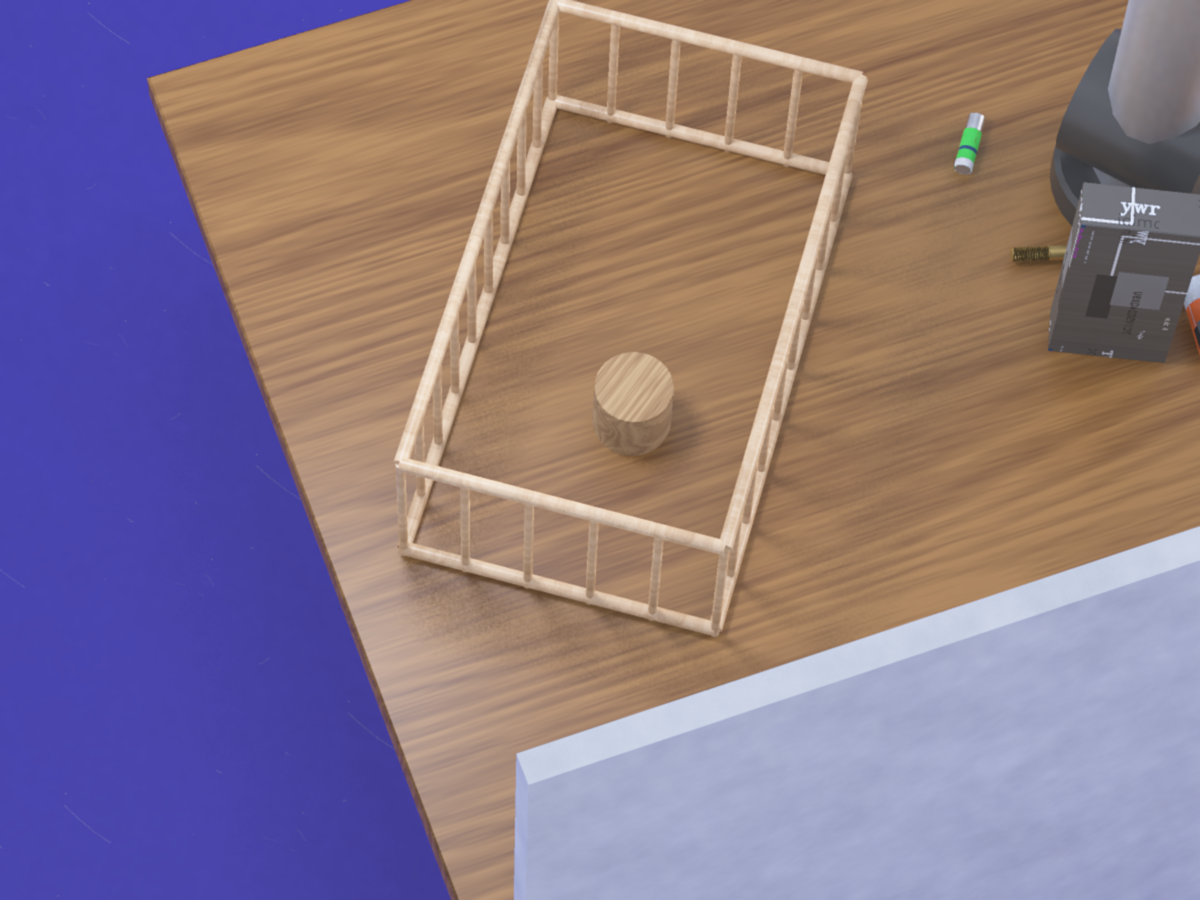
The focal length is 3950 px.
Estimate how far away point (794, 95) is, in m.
3.02
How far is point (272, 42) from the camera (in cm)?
314.9
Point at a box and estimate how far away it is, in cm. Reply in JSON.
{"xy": [1125, 272], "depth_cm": 292.1}
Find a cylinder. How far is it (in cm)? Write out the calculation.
Location: (633, 403)
Edge pixels: (630, 455), (635, 352)
Apparent size = sqrt((635 - 630)**2 + (455 - 352)**2) = 103 px
Actual size ~ 7.9 cm
Depth = focal length * actual size / apparent size = 3950 * 7.9 / 103 = 303.0 cm
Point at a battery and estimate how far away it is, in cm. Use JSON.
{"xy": [969, 143], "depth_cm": 310.6}
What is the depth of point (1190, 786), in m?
2.66
